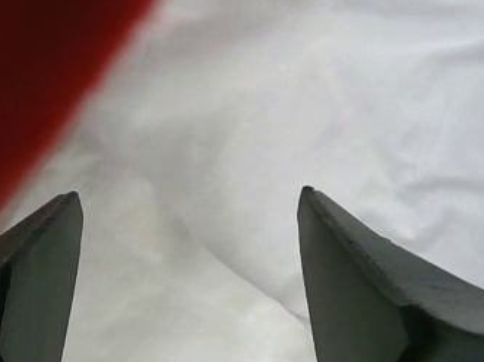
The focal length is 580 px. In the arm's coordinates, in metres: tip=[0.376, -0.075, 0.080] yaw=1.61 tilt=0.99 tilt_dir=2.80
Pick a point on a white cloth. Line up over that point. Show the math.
White cloth: at (318, 50)
Going straight down, the gripper lands at: (99, 190)
Error right in the image ≈ 0.100 m
Error up in the image ≈ 0.058 m
Image right, in the arm's axes = (cos(yaw), sin(yaw)) = (cos(1.61), sin(1.61)) = (-0.039, 0.999)
Image up, in the arm's axes = (-sin(yaw), cos(yaw)) = (-0.999, -0.039)
Move = error right * image right + error up * image up = 0.100 * (-0.039, 0.999) + 0.058 * (-0.999, -0.039) = (-0.062, 0.098) m
Goal = tip + move = (0.376, -0.075) + (-0.062, 0.098) = (0.314, 0.023) m
Length of the move = sqrt((-0.062)^2 + 0.098^2) = 0.116 m
Lined up to begin with (within 0.02 m)? 0.116 >= 0.02, so no
